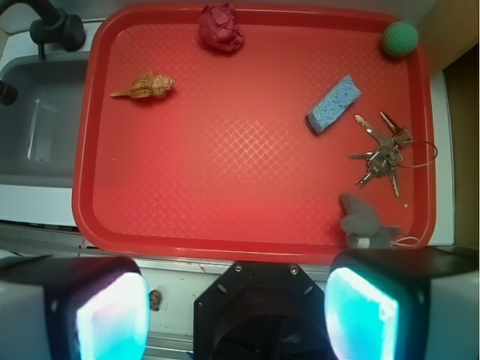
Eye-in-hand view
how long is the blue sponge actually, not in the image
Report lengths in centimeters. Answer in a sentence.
My estimate is 7.5 cm.
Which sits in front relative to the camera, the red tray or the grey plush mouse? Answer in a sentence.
The nearer one is the grey plush mouse.
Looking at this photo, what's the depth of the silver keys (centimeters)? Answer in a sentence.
The camera is 29.2 cm from the silver keys.
